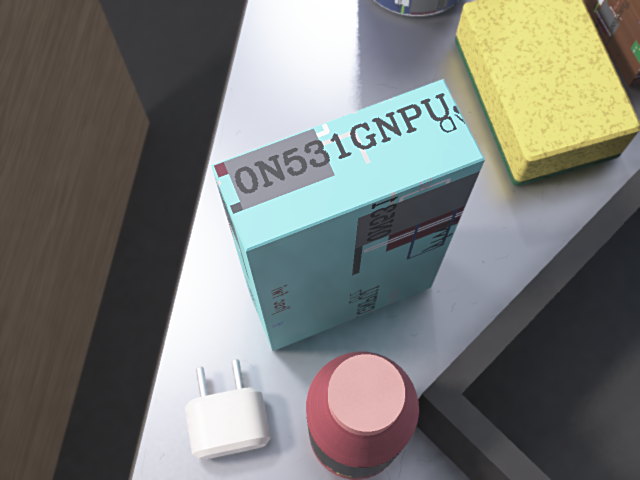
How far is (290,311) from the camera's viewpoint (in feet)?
1.35

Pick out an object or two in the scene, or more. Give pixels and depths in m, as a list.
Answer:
- bottle (360, 414): 0.336 m
- box (349, 211): 0.316 m

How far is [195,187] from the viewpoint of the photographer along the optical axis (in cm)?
142.1

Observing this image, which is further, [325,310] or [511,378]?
[511,378]

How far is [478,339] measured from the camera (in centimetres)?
39.8

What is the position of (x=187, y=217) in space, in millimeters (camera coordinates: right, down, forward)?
(-213, -36, 1404)

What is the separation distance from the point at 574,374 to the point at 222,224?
0.21m

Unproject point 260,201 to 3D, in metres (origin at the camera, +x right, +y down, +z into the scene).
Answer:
(-0.022, -0.014, 0.316)

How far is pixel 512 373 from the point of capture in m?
0.47

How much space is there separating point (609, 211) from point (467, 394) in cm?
12.1

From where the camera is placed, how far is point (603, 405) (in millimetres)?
460

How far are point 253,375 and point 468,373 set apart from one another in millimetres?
128

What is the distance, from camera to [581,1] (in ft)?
1.64

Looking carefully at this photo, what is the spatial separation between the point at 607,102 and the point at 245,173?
250 millimetres

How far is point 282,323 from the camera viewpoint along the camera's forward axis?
425 millimetres

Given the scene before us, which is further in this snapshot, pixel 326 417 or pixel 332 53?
pixel 332 53

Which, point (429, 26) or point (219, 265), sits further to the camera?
point (429, 26)

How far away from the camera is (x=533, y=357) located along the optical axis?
46.8 centimetres
